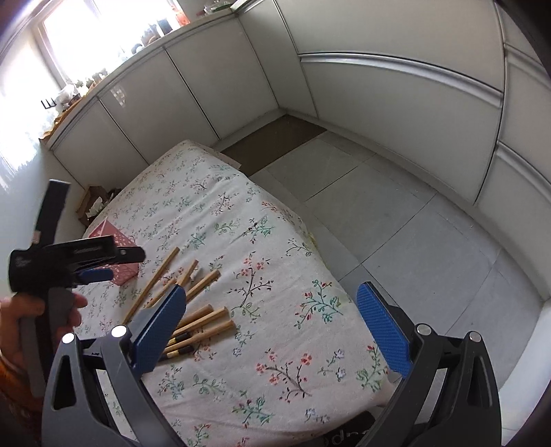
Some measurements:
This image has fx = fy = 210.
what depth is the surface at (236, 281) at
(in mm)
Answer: 241 millimetres
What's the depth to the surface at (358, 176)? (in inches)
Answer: 27.2 inches
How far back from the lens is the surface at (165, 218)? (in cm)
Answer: 39.7 centimetres
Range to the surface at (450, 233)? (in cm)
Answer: 44.0 centimetres
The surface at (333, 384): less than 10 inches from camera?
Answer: yes
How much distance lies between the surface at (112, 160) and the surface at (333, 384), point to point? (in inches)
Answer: 48.5 inches
